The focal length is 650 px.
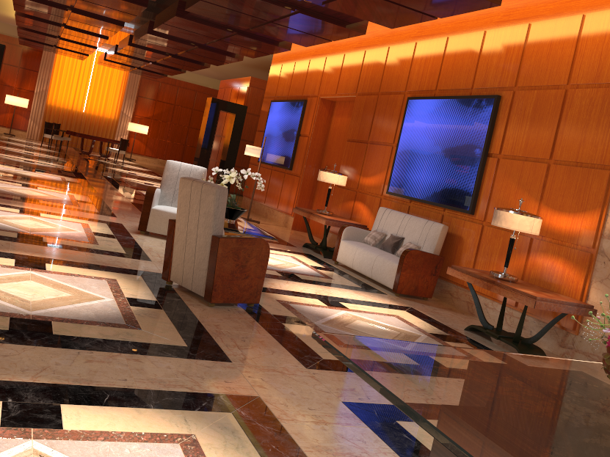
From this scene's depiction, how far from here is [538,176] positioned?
273 inches

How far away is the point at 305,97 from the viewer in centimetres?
1309

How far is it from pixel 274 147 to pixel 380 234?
18.8 ft

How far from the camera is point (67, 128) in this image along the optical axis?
2604cm

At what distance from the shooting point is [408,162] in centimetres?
916

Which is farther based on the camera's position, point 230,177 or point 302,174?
point 302,174

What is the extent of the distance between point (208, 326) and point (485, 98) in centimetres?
484

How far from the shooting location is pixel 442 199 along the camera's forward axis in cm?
832

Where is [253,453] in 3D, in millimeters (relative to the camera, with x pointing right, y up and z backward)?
(-221, -967, -2862)

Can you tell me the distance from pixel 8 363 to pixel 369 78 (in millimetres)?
8524

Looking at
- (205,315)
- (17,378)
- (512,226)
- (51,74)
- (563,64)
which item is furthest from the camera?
(51,74)

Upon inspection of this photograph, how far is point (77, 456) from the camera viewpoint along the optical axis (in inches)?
98.7

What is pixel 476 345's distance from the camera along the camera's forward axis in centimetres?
602

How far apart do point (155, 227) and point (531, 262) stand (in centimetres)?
441

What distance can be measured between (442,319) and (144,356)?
3954 millimetres

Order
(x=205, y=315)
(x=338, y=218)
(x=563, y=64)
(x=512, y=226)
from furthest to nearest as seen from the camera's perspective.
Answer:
1. (x=338, y=218)
2. (x=563, y=64)
3. (x=512, y=226)
4. (x=205, y=315)

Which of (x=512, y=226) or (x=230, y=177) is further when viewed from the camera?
(x=230, y=177)

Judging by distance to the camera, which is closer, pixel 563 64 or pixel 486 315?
pixel 563 64

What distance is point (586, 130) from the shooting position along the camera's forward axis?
643 cm

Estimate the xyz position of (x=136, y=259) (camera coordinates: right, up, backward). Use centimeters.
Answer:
(-167, -30, -647)

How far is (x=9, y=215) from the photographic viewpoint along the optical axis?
7.33 metres

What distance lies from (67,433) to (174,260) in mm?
2949

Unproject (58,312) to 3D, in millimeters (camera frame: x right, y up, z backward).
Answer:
(-1586, -536, -4211)
